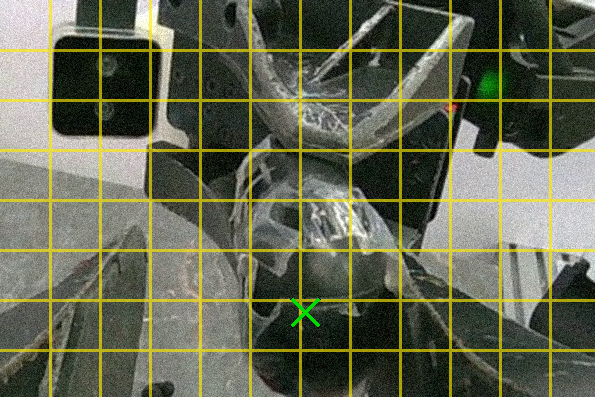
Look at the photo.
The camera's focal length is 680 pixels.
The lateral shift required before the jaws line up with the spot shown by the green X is 0.9cm right.
